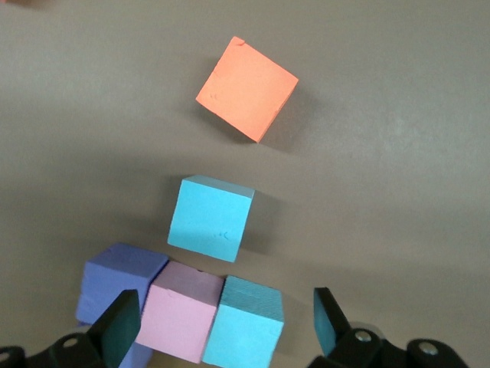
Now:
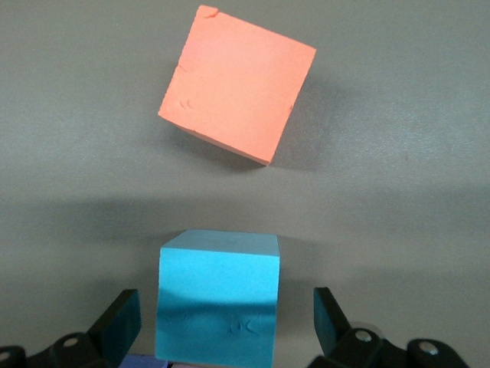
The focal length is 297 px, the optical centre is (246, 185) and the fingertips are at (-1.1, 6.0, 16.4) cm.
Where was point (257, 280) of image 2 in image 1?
[235, 210]
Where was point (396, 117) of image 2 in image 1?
[350, 128]
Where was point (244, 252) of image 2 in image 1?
[231, 192]
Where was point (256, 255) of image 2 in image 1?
[238, 195]
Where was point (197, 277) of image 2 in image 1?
[200, 201]
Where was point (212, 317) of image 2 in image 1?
[205, 226]
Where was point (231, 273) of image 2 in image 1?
[221, 202]
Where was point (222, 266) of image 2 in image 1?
[217, 197]
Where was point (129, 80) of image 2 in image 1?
[175, 63]
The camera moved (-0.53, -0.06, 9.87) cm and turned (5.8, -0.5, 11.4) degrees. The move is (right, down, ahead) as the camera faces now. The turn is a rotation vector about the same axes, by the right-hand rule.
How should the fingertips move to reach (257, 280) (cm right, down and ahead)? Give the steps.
In image 1: (235, 210)
Lens distortion: small
Without the rotation = (235, 210) rotated by (-5.8, 0.5, -11.4) degrees = (246, 242)
Shift in y = 242 - 280 = -38 px
Pixels from centre = 242 - 185 = 57 px
Depth = (focal length * move down - pixels from centre * move ahead) / shift = (297 * (-0.06) - 57 * 9.87) / (-38) = (-17.82 - 562.59) / (-38) = -580.41 / (-38) = 15.3 cm
Right of the camera = (x - centre x) * depth / focal length = (257 - 246) * 15.3 / 297 = 0.6 cm
Down from the camera = (y - centre y) * depth / focal length = (280 - 185) * 15.3 / 297 = 4.9 cm
From the fingertips = (right, down, depth) - fingertips = (0.6, 4.9, 15.3) - (-1.1, 6.0, 16.4) = (1.7, -1.1, -1.1) cm
Would closing now pinch that exact spot? maybe
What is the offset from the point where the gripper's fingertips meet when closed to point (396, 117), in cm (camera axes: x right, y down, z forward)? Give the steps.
In image 1: (350, 128)
Lens distortion: small
Without the rotation = (350, 128) rotated by (-5.8, 0.5, -11.4) degrees = (341, 139)
Shift in x = 341 - 396 = -55 px
Pixels from centre = 341 - 246 = 95 px
Depth = (focal length * move right - pixels from centre * move ahead) / shift = (297 * (-0.53) - 95 * 9.87) / (-55) = (-157.41 - 937.65) / (-55) = -1095.06 / (-55) = 19.9 cm
Right of the camera = (x - centre x) * depth / focal length = (396 - 246) * 19.9 / 297 = 10.1 cm
Down from the camera = (y - centre y) * depth / focal length = (117 - 185) * 19.9 / 297 = -4.6 cm
From the fingertips = (right, down, depth) - fingertips = (10.1, -4.6, 19.9) - (-1.1, 6.0, 16.4) = (11.2, -10.6, 3.5) cm
Would closing now pinch that exact spot? no
